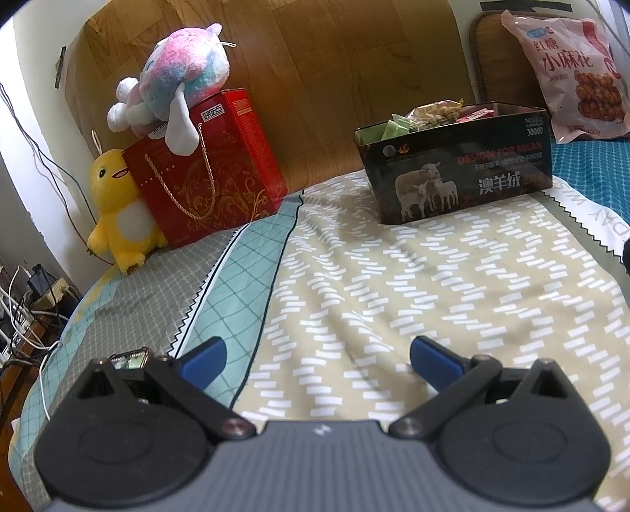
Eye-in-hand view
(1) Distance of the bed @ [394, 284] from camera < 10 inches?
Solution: yes
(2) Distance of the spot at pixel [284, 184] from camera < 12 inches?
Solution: no
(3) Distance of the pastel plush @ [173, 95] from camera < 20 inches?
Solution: yes
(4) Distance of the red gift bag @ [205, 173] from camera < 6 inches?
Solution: no
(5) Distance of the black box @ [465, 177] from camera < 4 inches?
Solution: no
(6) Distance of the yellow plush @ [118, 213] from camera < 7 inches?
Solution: no
